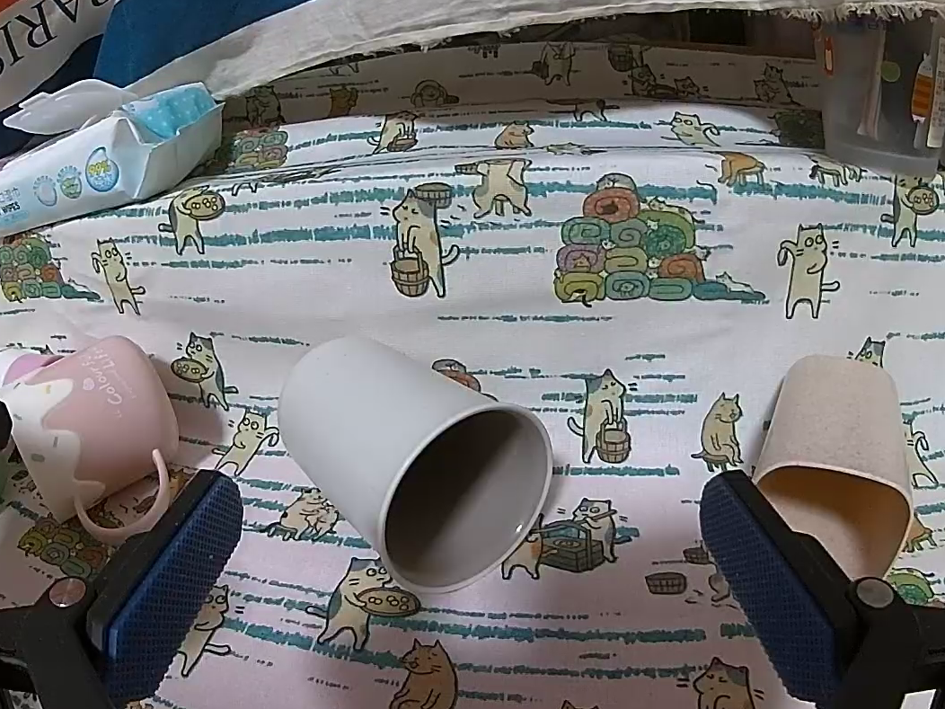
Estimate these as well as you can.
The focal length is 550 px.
Would the white cup at 455,467 have to shift left in the image to move horizontally toward the beige cup at 815,447? No
Moving sideways at a steady speed, the cat-print cloth at 615,240 would exit the picture slowest by heading which way, right or left? Left
Pulled directly away from the camera, would the white cup at 455,467 lead the way ahead of the beige cup at 815,447? Yes
In Hebrew reading order, which of the beige cup at 815,447 or the white cup at 455,467 would be read first? The beige cup
Which half of the picture would contain the part of the cat-print cloth at 615,240, right or left, after a flip that keeps the left and right edges where they are? Right
